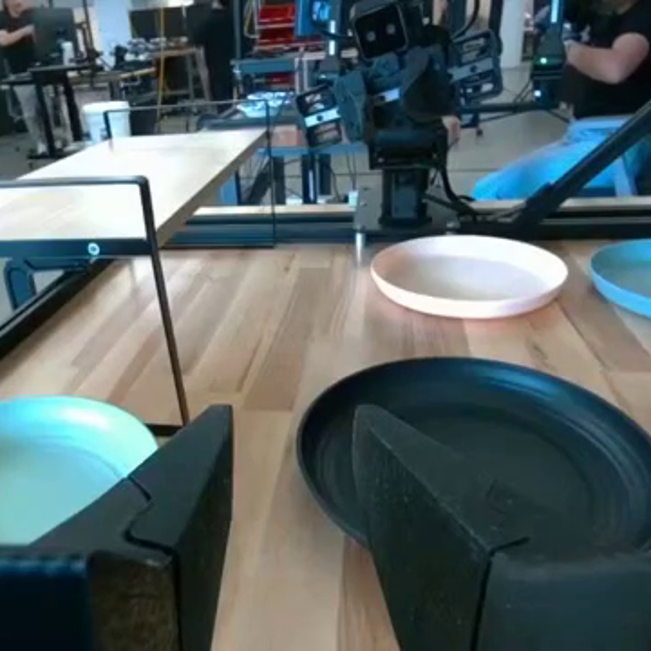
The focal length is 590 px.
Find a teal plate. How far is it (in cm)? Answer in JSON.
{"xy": [0, 469], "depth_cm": 38.8}
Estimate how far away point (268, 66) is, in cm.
315.4
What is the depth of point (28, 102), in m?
5.12
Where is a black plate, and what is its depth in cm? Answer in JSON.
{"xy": [547, 436], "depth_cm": 36.5}
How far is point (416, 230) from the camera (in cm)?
71.5
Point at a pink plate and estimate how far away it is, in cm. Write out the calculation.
Pixel: (463, 277)
Edges: (373, 276), (566, 276)
Size in pixels = 566 − 373 = 193 px
Actual size ≈ 18.2 cm
Distance = focal length × actual size ÷ size in pixels = 590 × 18.2 ÷ 193 = 55.6 cm
